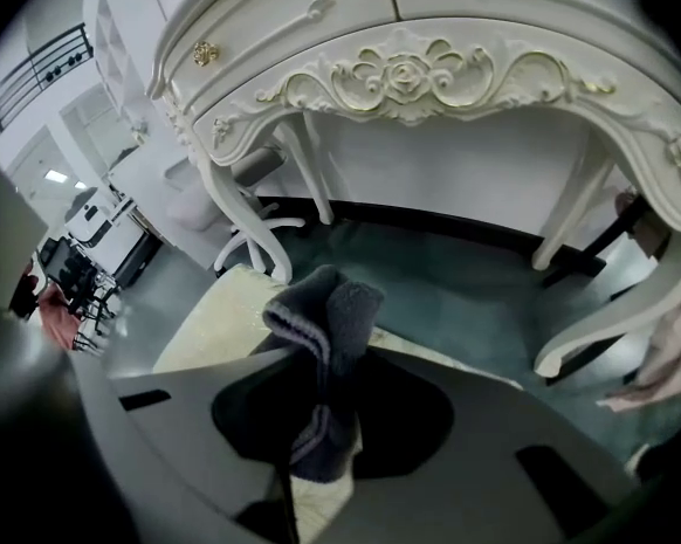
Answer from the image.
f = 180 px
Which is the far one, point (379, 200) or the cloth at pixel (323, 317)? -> Point (379, 200)
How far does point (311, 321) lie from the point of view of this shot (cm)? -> Around 9.2 cm
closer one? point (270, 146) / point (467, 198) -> Point (467, 198)
